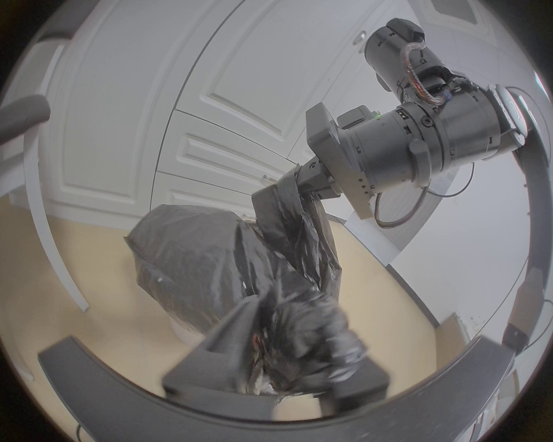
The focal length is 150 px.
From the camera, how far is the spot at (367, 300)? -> about 34.9 in
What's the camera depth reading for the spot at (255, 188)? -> about 21.9 in
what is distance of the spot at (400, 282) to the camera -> about 58.7 in
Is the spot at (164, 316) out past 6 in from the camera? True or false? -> true
